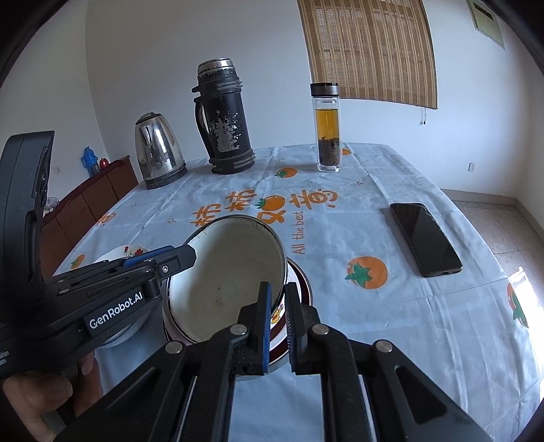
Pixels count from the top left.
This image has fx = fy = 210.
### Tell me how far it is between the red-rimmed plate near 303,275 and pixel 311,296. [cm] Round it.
about 2 centimetres

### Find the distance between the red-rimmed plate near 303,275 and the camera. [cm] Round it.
about 17 centimetres

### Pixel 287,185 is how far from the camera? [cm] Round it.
about 45 centimetres

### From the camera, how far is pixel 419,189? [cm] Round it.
about 37 centimetres

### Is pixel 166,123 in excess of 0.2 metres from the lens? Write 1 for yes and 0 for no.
1

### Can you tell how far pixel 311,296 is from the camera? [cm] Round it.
about 16 centimetres

